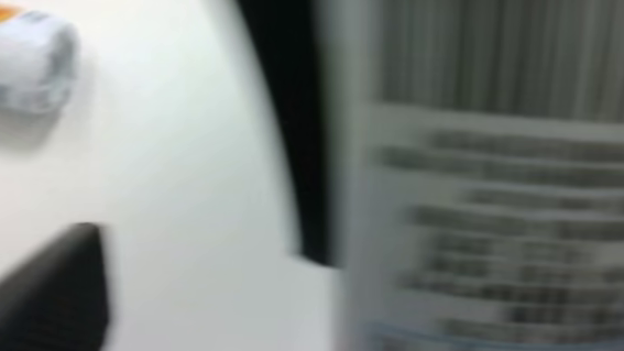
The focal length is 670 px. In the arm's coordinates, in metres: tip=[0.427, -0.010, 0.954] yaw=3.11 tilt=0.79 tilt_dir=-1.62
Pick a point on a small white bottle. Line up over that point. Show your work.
Small white bottle: at (10, 56)
Where the gripper would land: (319, 331)
Gap right in the picture ≈ -0.134 m
Gap up in the picture ≈ 0.115 m
Picture right, in the arm's axes = (cos(yaw), sin(yaw)) = (cos(3.11), sin(3.11)) = (-1.000, 0.032)
Picture up, in the arm's axes = (-sin(yaw), cos(yaw)) = (-0.032, -1.000)
Move = gap right · picture right + gap up · picture up = -0.134 · (-1.000, 0.032) + 0.115 · (-0.032, -1.000) = (0.130, -0.119) m
Target = tip + move = (0.427, -0.010) + (0.130, -0.119) = (0.557, -0.129) m
Length of the move = √(0.130² + (-0.119)²) = 0.176 m
Lined up before the move (within 0.02 m)? 0.176 ≥ 0.02, so no
